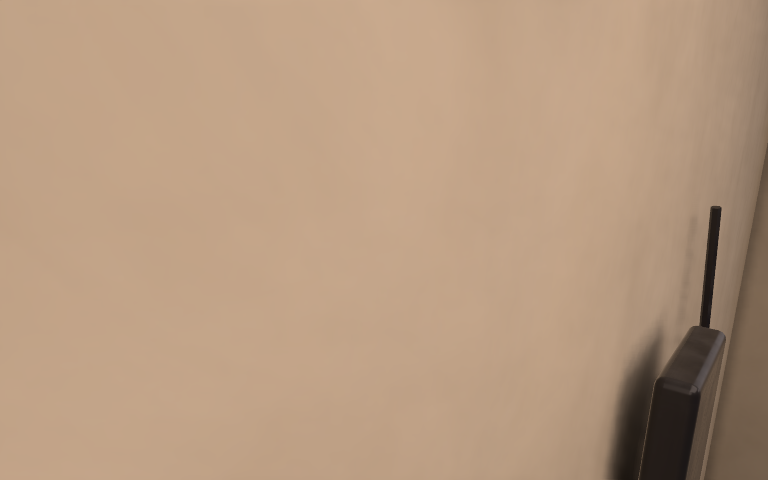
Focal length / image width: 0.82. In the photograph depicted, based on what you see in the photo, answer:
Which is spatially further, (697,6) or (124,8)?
(697,6)

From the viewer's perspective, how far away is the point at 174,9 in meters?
0.162

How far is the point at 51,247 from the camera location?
0.146 meters

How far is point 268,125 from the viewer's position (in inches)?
7.73

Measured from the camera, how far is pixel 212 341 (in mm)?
192

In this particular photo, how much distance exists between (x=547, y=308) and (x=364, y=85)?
284 millimetres

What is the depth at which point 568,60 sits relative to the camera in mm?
411

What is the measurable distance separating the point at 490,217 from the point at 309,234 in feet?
0.505

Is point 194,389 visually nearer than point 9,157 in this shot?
No

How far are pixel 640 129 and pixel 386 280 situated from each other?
0.439 metres

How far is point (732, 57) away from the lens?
1.086 m

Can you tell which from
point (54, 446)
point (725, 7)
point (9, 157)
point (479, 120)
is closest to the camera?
point (9, 157)

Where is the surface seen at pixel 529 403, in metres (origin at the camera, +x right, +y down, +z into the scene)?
(0.108, 0.121, 0.466)

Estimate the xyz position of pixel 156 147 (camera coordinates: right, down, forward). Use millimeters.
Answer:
(-59, -24, 164)

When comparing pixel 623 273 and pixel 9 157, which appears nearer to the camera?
pixel 9 157

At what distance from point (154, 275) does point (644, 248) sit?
0.665 metres

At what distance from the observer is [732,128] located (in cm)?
127.2

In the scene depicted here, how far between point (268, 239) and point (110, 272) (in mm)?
56

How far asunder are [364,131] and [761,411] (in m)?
2.734

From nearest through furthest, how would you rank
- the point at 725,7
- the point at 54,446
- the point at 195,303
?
the point at 54,446 → the point at 195,303 → the point at 725,7

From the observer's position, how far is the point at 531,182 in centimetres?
39.3

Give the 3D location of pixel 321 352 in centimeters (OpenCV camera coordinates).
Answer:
(-2.4, 4.3, 24.0)

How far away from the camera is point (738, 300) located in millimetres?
2428
